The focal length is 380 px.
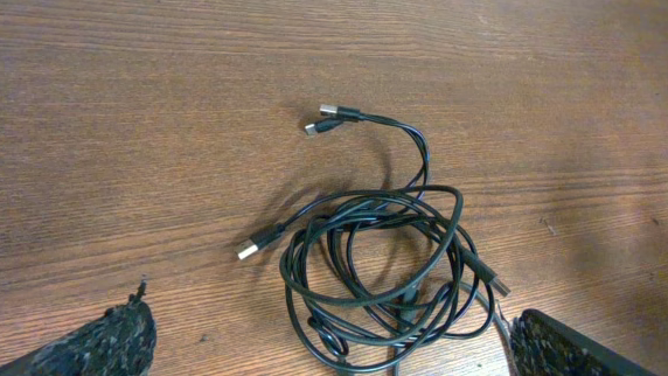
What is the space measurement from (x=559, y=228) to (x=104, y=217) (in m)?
0.356

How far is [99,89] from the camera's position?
0.864ft

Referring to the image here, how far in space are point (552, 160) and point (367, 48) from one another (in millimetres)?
209

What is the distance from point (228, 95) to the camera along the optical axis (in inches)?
11.41

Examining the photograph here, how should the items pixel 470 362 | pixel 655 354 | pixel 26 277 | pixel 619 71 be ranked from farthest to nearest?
pixel 619 71 → pixel 655 354 → pixel 470 362 → pixel 26 277

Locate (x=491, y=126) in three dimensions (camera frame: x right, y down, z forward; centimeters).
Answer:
(14.9, -5.8, 35.5)

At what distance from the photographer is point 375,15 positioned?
0.369m

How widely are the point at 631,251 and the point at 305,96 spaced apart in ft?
1.088

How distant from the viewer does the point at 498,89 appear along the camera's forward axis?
1.244 feet

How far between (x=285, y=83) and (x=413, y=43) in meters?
0.144

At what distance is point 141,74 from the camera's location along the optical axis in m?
0.277

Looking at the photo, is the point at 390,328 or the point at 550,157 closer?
the point at 390,328

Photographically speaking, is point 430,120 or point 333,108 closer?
point 333,108

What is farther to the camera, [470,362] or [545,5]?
[545,5]

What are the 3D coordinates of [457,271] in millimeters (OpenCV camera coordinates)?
(81, 55, 247)

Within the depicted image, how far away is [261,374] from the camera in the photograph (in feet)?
0.732

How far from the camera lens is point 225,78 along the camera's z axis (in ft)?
0.968

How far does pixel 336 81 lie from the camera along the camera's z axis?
325mm

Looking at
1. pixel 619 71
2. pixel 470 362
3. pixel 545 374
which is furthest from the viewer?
pixel 619 71

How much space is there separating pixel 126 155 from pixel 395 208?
192 mm

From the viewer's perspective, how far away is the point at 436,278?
0.917 feet

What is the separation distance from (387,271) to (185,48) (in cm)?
22.8

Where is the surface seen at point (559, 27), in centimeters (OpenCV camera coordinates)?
(27.6, -19.6, 45.5)
